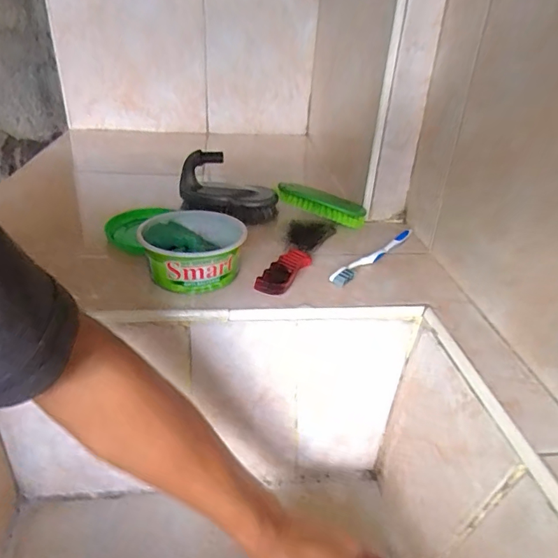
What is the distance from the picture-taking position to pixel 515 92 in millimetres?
436

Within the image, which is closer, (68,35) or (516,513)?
(516,513)

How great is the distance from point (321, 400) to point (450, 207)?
0.939 feet

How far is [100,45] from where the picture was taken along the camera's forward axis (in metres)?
1.00

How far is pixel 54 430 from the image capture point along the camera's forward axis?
441 millimetres

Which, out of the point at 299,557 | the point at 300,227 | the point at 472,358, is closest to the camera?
the point at 299,557

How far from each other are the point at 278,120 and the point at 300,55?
0.501 ft

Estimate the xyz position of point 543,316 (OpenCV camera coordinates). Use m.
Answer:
(0.220, 0.032, 0.379)

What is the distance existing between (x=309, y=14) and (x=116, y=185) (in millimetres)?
595

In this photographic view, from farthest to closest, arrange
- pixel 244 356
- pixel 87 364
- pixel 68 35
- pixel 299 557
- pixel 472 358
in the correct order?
pixel 68 35, pixel 244 356, pixel 472 358, pixel 299 557, pixel 87 364

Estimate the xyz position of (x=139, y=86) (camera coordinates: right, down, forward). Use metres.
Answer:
(-0.323, -0.448, 1.058)

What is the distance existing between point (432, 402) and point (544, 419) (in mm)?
99

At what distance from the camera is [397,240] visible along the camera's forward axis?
0.59 meters

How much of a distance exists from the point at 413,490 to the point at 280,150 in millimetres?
852

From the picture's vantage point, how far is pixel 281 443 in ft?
1.55

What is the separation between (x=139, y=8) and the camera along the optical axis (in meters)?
0.98

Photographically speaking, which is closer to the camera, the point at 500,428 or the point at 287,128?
the point at 500,428

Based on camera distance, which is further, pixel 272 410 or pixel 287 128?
pixel 287 128

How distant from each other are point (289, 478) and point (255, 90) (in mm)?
894

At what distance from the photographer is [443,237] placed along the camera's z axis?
1.867ft

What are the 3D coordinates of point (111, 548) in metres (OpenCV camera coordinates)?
(-0.149, 0.240, 0.406)

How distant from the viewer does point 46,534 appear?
1.356 feet

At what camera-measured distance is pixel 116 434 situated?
29.5 centimetres
